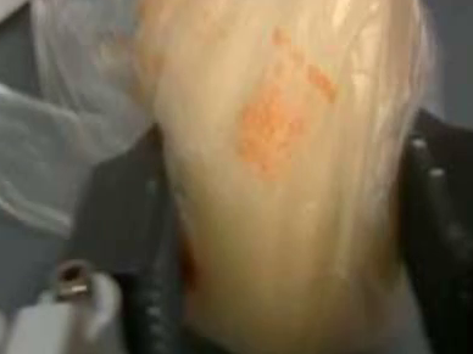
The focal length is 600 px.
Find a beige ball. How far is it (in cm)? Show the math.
Location: (279, 37)
Edge pixels: (155, 117), (401, 142)
Apparent size = √((401 − 155)² + (142 − 117)²) = 247 px
Real size ≈ 4.3 cm
Depth = focal length × real size / apparent size = 600 × 4.3 / 247 = 10.4 cm
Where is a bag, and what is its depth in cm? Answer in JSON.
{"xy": [227, 0], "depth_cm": 10.4}
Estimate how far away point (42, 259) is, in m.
0.129
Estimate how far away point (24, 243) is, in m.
0.131
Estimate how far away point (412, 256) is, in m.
0.100
